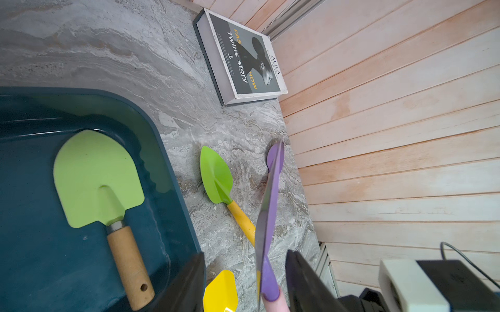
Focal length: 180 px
If objects were handed over in order from the top of the image to the bottom, which of the book at pixel x=240, y=56 or the yellow handle at pixel x=247, y=226 would be handed over first? Answer in JSON.

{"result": "the book"}

Working up from the photo's lower edge, would the yellow handle at pixel x=247, y=226 be met sooner than the book at pixel x=240, y=56? Answer in JSON.

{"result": "yes"}

